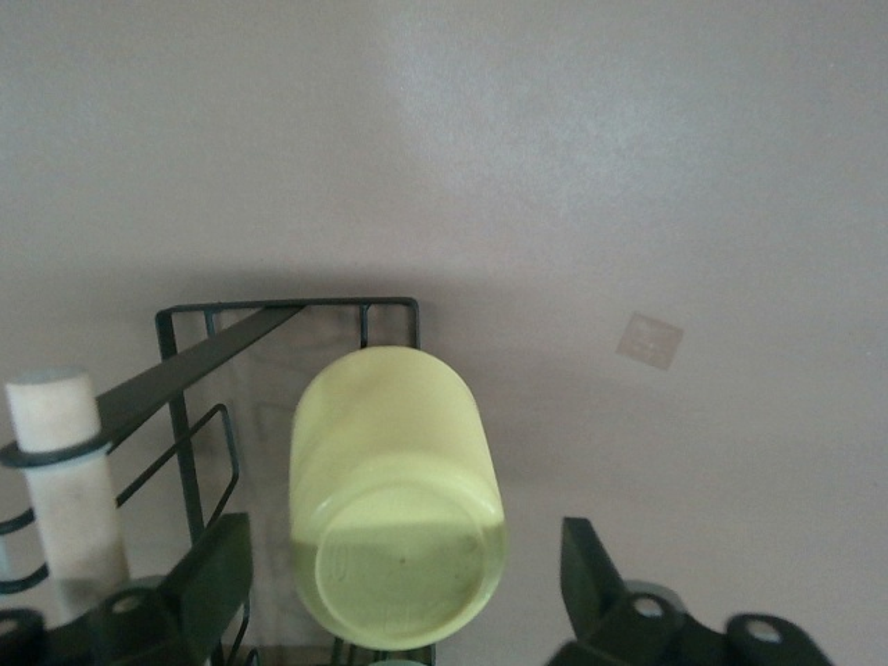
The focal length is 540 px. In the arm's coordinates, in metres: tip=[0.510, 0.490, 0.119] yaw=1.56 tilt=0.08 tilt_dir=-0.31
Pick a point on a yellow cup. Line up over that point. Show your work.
Yellow cup: at (394, 512)
Spot straight below the gripper: (412, 530)
Error right in the picture ≈ -0.003 m
Error up in the picture ≈ 0.018 m
Picture right, in the arm's axes = (cos(yaw), sin(yaw)) = (cos(1.56), sin(1.56)) = (0.011, 1.000)
Picture up, in the arm's axes = (-sin(yaw), cos(yaw)) = (-1.000, 0.011)
Move = error right × picture right + error up × picture up = -0.003 × (0.011, 1.000) + 0.018 × (-1.000, 0.011) = (-0.018, -0.003) m
Goal = tip + move = (0.510, 0.490) + (-0.018, -0.003) = (0.492, 0.487) m
Distance to move = √((-0.018)² + (-0.003)²) = 0.018 m
Lined up before moving (within 0.02 m)? 0.018 < 0.02, so yes
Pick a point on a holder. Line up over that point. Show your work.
Holder: at (278, 312)
Spot straight below the gripper: (412, 530)
Error right in the picture ≈ -0.074 m
Error up in the picture ≈ 0.051 m
Picture right, in the arm's axes = (cos(yaw), sin(yaw)) = (cos(1.56), sin(1.56)) = (0.011, 1.000)
Picture up, in the arm's axes = (-sin(yaw), cos(yaw)) = (-1.000, 0.011)
Move = error right × picture right + error up × picture up = -0.074 × (0.011, 1.000) + 0.051 × (-1.000, 0.011) = (-0.052, -0.073) m
Goal = tip + move = (0.510, 0.490) + (-0.052, -0.073) = (0.458, 0.417) m
Distance to move = √((-0.052)² + (-0.073)²) = 0.090 m
Lined up before moving (within 0.02 m)? 0.090 ≥ 0.02, so no
